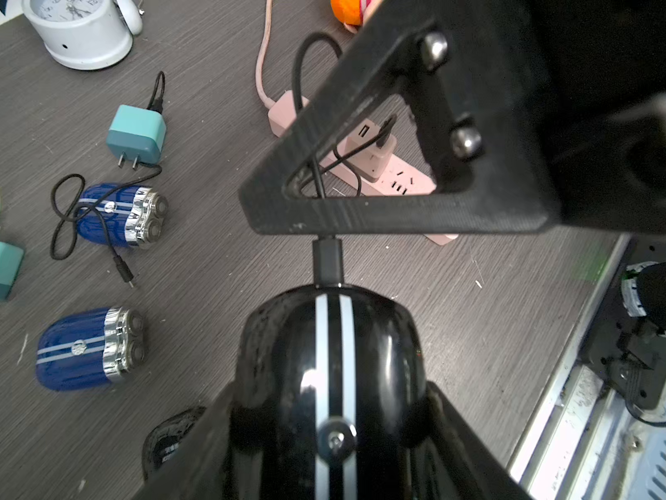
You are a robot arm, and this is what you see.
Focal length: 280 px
Tell me how far into the scene the surface at [65, 419] sits, measured from the camera. Measure in millimeters.
225 mm.
Nearer to camera: the surface at [626, 249], or the surface at [338, 418]?
The surface at [338, 418].
So how far is the surface at [65, 419] from the surface at [338, 418] (millimeters)?
286 mm.
